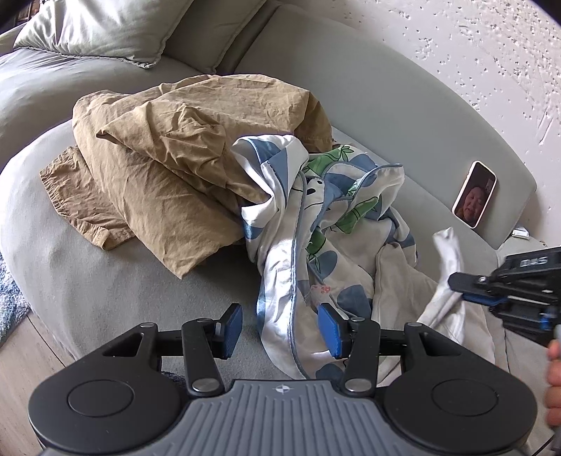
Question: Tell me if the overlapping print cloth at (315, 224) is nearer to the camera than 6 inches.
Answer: nope

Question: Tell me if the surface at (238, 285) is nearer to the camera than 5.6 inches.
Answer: nope

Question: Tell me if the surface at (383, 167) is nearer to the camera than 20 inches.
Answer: yep

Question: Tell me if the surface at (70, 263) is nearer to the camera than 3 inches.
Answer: nope

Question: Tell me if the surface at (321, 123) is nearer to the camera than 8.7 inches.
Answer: nope

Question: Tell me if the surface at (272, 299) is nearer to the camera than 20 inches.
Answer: yep

